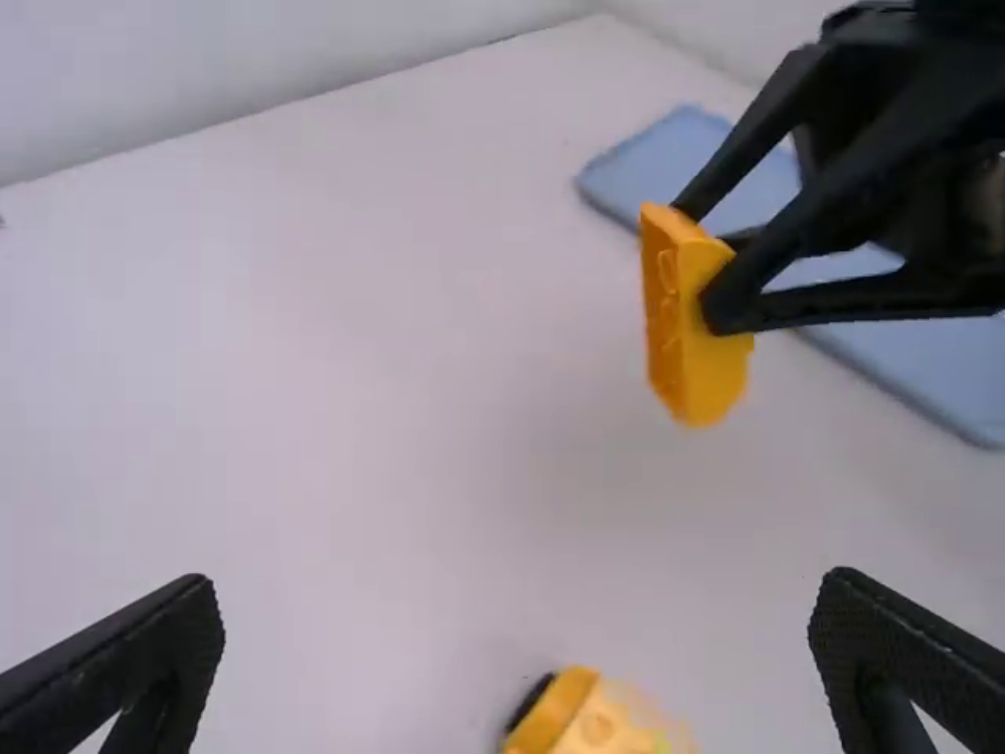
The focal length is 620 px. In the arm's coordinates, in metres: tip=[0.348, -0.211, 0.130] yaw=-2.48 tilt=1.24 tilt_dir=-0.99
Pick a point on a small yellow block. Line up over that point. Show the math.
Small yellow block: at (696, 365)
Spot straight below the gripper: below the image
Error right in the image ≈ 0.052 m
Error up in the image ≈ 0.078 m
Image right, in the arm's axes = (cos(yaw), sin(yaw)) = (cos(-2.48), sin(-2.48)) = (-0.789, -0.614)
Image up, in the arm's axes = (-sin(yaw), cos(yaw)) = (0.614, -0.789)
Move = error right * image right + error up * image up = 0.052 * (-0.789, -0.614) + 0.078 * (0.614, -0.789) = (0.007, -0.093) m
Target = tip + move = (0.348, -0.211) + (0.007, -0.093) = (0.355, -0.304) m
Length of the move = sqrt(0.007^2 + (-0.093)^2) = 0.093 m
Lined up before the move (within 0.02 m)? 0.093 >= 0.02, so no
